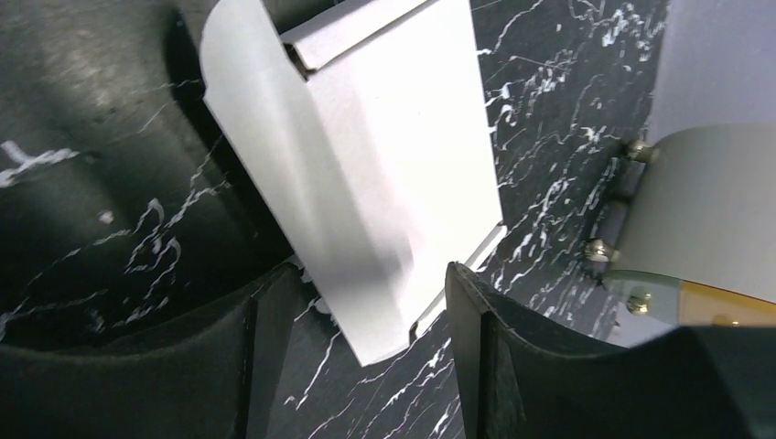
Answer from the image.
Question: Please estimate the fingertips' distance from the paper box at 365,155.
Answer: 1.8 in

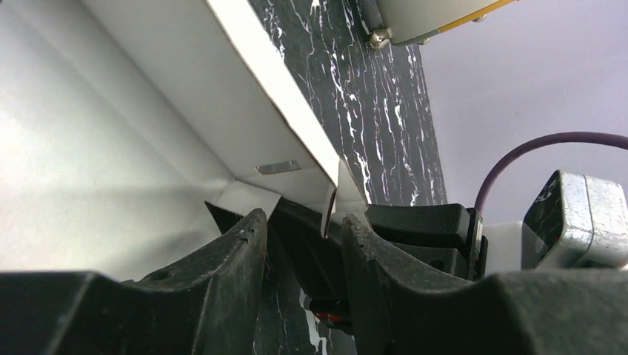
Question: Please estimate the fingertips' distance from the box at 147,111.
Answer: 3.7 in

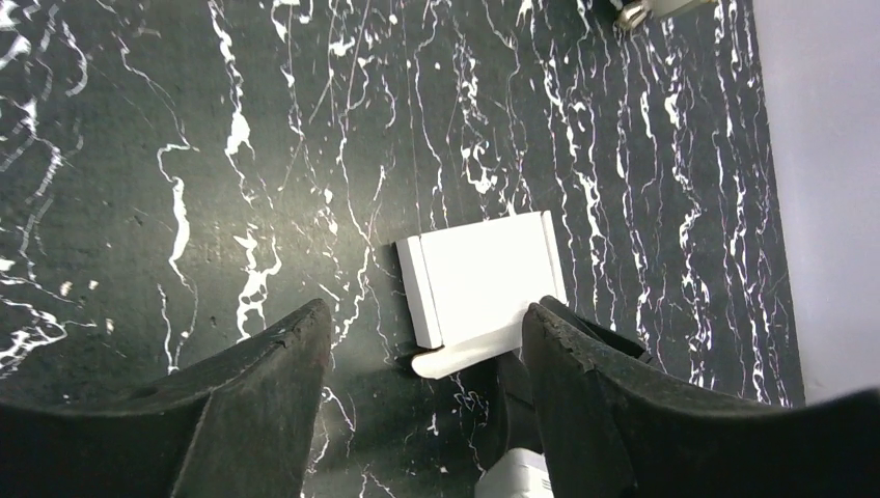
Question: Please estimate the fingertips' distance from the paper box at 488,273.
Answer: 7.6 in

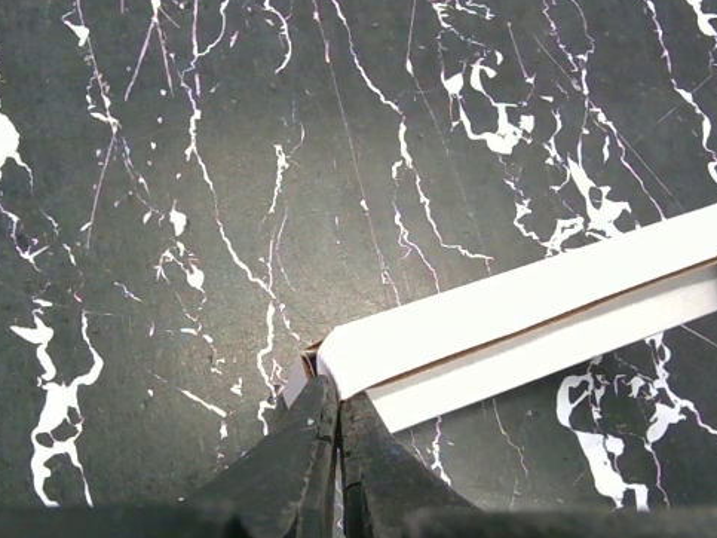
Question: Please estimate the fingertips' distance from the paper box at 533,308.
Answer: 2.0 in

